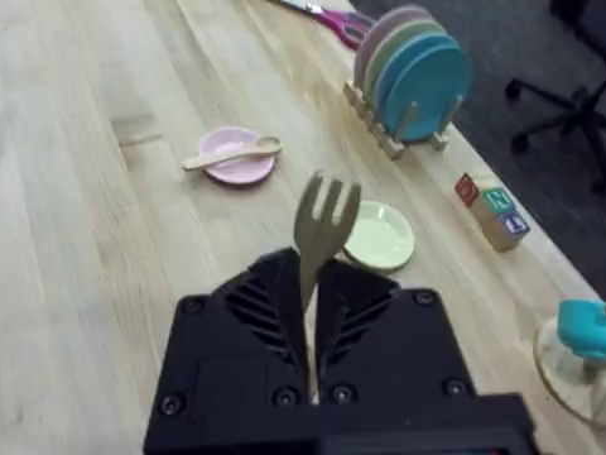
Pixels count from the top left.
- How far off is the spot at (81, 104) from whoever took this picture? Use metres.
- 0.493 m, roughly.
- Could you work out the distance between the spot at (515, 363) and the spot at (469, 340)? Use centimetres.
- Roughly 4.7 cm in a straight line.
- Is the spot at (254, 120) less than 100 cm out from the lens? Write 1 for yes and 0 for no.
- 1
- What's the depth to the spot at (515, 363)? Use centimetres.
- Roughly 42.4 cm from the viewpoint.
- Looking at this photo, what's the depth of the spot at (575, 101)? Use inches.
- Around 81.3 in.
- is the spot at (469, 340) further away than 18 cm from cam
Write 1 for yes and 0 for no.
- 1
